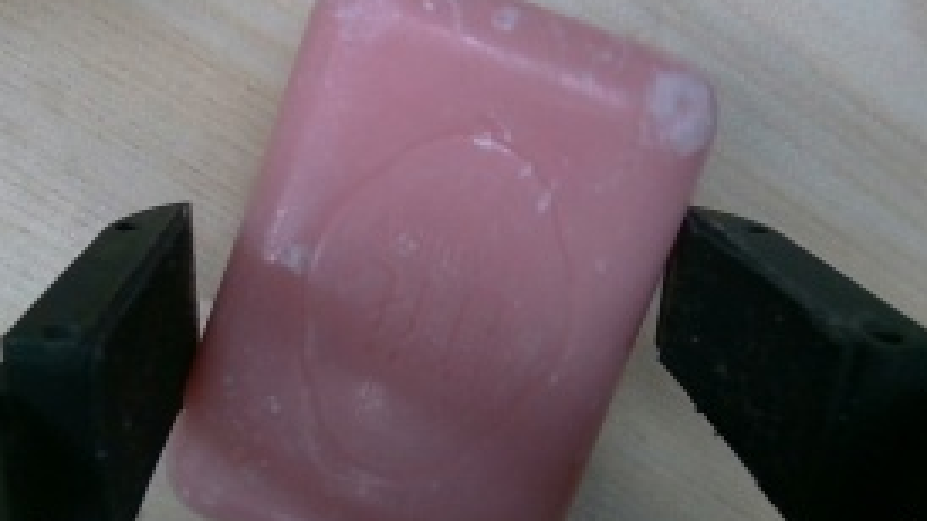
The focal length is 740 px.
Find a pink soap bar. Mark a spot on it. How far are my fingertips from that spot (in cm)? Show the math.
Where the fingertips would meet: at (422, 248), depth ≈ 11.2 cm
Pink soap bar: at (492, 140), depth ≈ 7.7 cm
Forward = object depth − fingertip depth = 7.7 − 11.2 = -3.5 cm
Right of the fingertips ≈ 0.5 cm
Down from the fingertips ≈ -1.3 cm
Total distance = √(forward² + right² + down²) = √((-3.5)² + 0.5² + (-1.3)²) = 3.8 cm
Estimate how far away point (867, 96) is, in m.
0.113
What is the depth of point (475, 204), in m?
0.077
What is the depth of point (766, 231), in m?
0.085
